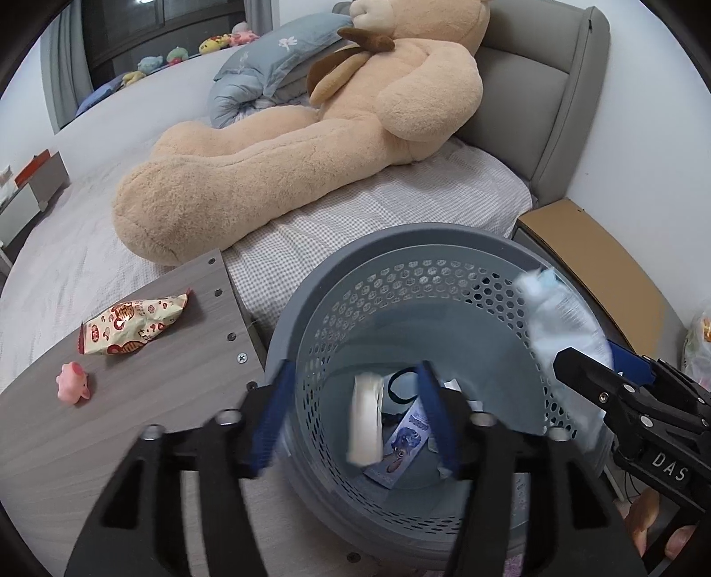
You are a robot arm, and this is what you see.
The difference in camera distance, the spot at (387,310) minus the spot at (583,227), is -282 millimetres.
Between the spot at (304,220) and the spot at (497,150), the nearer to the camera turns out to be the spot at (304,220).
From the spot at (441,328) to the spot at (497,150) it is 646 millimetres.
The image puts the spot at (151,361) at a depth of 179 millimetres.
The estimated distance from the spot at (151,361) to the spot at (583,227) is 954 millimetres.
